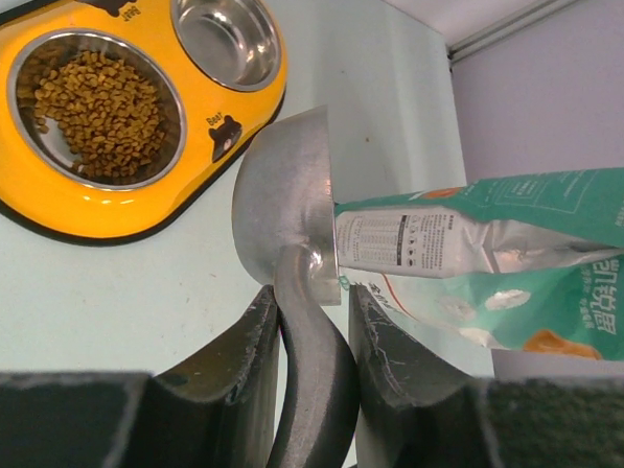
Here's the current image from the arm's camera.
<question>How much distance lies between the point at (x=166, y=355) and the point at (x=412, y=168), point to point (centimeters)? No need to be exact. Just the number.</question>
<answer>49</answer>
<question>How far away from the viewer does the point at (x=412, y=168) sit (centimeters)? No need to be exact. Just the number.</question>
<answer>74</answer>
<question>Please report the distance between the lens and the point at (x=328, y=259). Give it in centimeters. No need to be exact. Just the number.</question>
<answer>15</answer>
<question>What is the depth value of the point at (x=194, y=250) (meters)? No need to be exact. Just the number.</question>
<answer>0.46</answer>
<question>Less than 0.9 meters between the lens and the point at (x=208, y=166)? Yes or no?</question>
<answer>Yes.</answer>
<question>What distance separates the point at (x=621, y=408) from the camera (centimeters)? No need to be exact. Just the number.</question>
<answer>3</answer>
